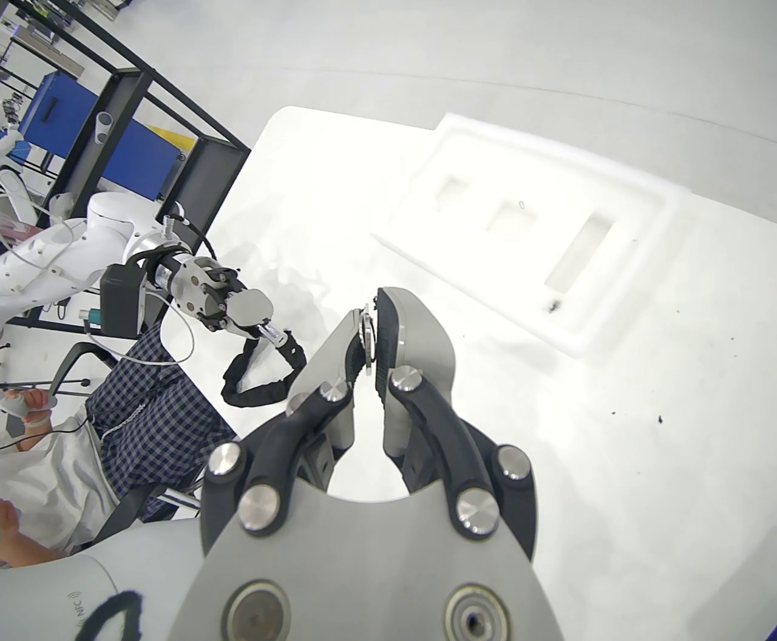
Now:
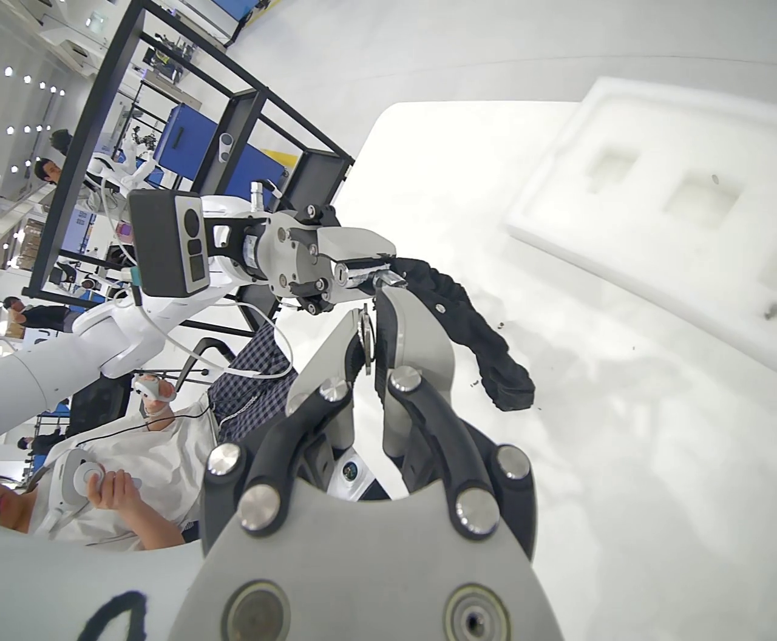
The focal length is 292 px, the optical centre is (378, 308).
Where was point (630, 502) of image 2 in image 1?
hidden
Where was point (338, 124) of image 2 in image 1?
[242, 111]
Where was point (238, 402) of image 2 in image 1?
[122, 412]
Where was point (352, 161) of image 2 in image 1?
[248, 154]
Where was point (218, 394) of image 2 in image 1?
[98, 405]
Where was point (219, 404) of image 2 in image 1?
[99, 416]
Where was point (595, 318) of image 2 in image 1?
[439, 313]
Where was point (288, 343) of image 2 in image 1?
[175, 344]
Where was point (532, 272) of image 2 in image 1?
[396, 274]
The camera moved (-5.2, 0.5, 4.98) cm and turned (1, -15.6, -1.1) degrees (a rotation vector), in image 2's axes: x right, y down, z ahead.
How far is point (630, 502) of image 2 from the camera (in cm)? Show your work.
Same point in image 1: hidden, so can't triangulate
Estimated depth ≈ 24.8 cm
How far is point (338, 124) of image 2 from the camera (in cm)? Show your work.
Same point in image 1: (242, 111)
Lens distortion: too large to triangulate
Estimated depth ≈ 186.1 cm
